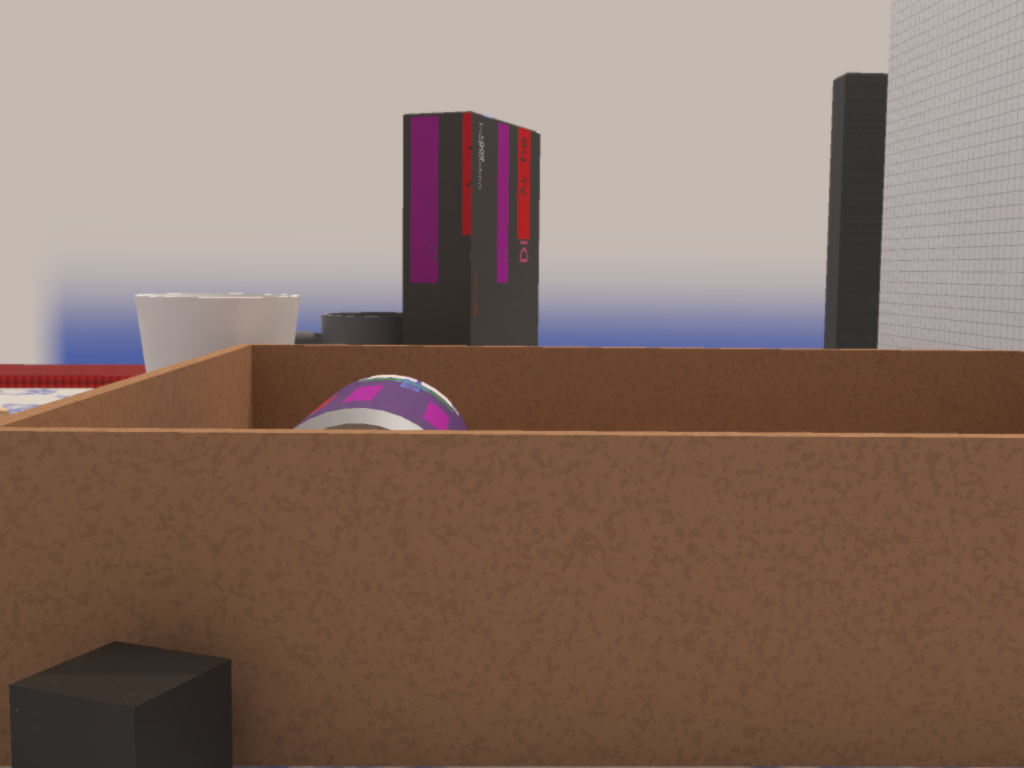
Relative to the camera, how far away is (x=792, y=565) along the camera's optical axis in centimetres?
26.6

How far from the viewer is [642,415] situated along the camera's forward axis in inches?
22.01

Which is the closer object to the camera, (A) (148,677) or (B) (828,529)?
(A) (148,677)

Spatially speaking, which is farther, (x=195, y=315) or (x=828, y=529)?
(x=195, y=315)

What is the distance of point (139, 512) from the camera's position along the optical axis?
10.32 inches

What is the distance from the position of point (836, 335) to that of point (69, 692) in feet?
5.026

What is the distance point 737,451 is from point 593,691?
62 millimetres

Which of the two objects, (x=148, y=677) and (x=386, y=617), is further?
(x=386, y=617)

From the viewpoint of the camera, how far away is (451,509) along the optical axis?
26.3 cm

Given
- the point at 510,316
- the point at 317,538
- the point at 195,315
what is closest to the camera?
the point at 317,538

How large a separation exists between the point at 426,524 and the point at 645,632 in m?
0.054

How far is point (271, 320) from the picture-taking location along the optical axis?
571 millimetres

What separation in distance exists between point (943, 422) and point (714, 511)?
0.337 m

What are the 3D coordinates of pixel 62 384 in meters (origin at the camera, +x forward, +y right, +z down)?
(2.687, -1.005, 0.001)

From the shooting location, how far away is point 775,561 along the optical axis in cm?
26.6

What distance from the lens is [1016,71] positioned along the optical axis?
2.863 feet

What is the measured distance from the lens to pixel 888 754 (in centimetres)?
27.1

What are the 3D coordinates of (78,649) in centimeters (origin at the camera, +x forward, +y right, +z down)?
(26.5, -9.5, 5.8)

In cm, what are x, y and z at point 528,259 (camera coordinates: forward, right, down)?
(66.0, 0.9, -6.8)

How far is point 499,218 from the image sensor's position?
0.619 meters

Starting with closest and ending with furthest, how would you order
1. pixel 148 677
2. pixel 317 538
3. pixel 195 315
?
pixel 148 677 → pixel 317 538 → pixel 195 315

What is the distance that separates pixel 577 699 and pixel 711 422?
307mm

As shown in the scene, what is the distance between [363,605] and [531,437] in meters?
0.053
